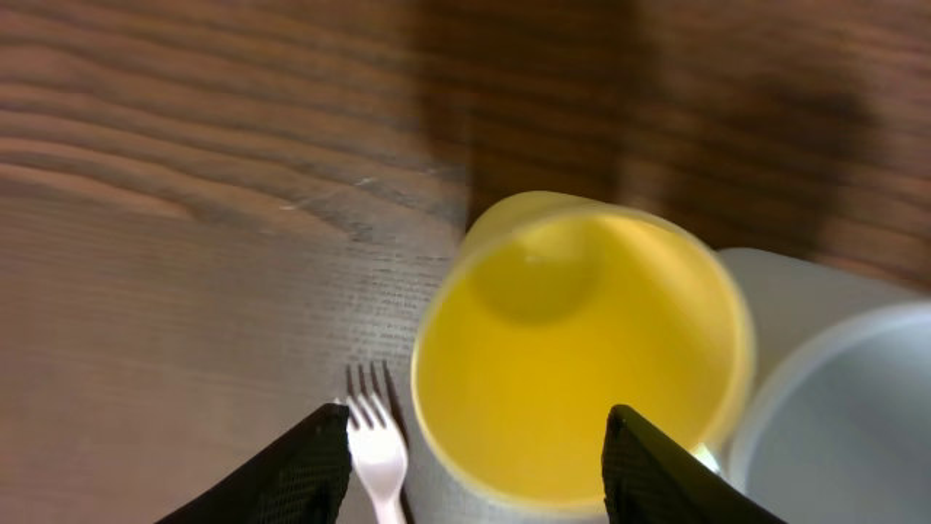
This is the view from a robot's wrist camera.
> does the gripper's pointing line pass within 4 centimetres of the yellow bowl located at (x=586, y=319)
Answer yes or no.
No
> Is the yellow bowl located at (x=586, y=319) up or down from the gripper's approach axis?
It's down.
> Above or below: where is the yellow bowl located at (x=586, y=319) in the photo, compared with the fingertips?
The yellow bowl located at (x=586, y=319) appears above the fingertips in the photo.
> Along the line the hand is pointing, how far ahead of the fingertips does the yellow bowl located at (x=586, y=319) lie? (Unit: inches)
Close to 3.2 inches.
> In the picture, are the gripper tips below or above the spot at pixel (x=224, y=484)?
In the picture, the gripper tips are above the spot at pixel (x=224, y=484).
